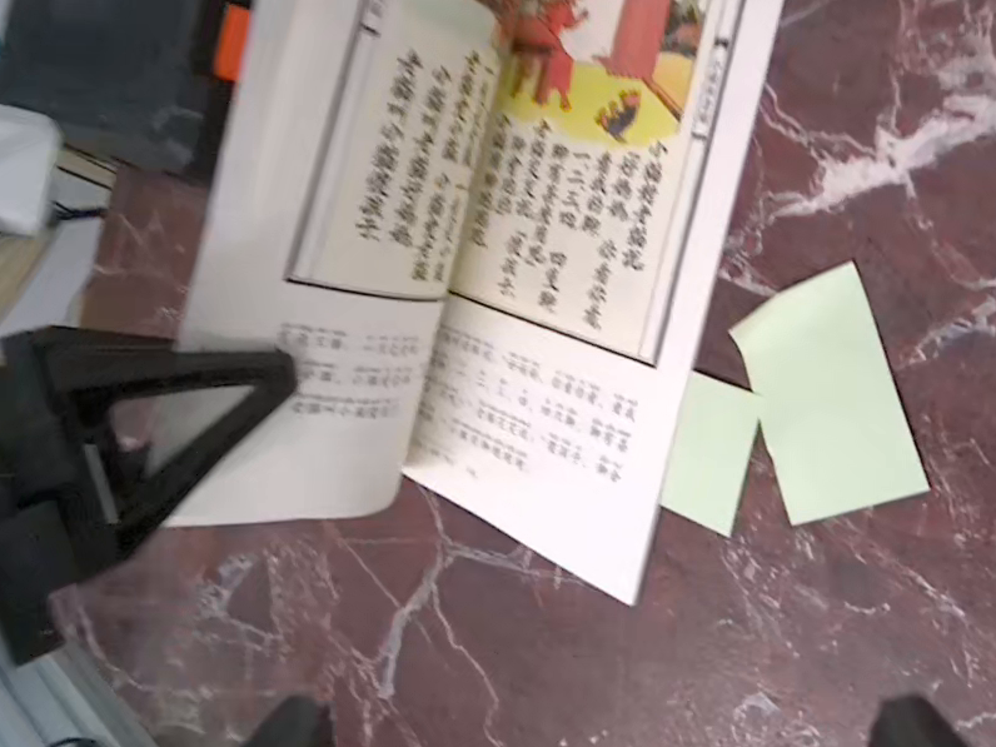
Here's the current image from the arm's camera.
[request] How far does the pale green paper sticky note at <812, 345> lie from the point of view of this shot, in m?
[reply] The depth is 0.308 metres.
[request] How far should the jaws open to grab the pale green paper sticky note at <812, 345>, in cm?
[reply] Probably around 5.0 centimetres.
